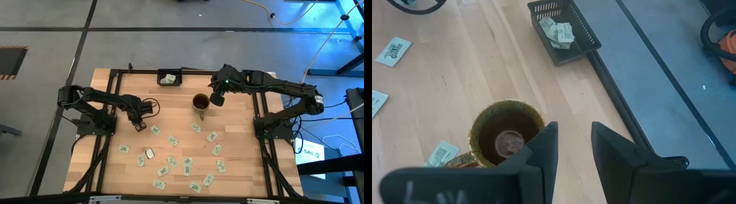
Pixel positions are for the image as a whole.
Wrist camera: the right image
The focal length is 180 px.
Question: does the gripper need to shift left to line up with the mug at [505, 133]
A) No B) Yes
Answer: B

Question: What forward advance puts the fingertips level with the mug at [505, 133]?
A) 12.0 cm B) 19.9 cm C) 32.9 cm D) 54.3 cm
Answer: B

